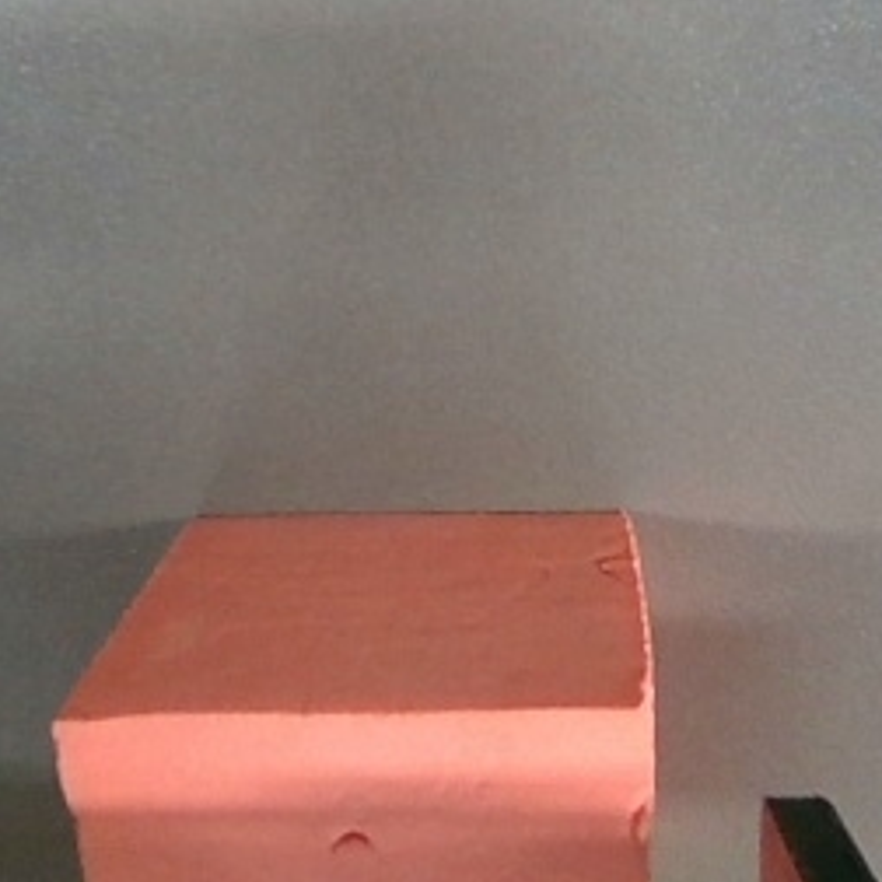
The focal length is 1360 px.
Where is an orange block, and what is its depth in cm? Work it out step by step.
Location: (379, 834)
Edges: (83, 859), (646, 836)
Size in the image = √((646 - 83)² + (859 - 836)²) = 563 px
True size ≈ 5.6 cm
Distance from the camera = focal length · true size / size in the image = 1360 · 5.6 / 563 = 13.5 cm
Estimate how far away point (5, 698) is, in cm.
19.9
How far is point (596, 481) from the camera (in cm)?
18.5
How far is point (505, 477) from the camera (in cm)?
18.6
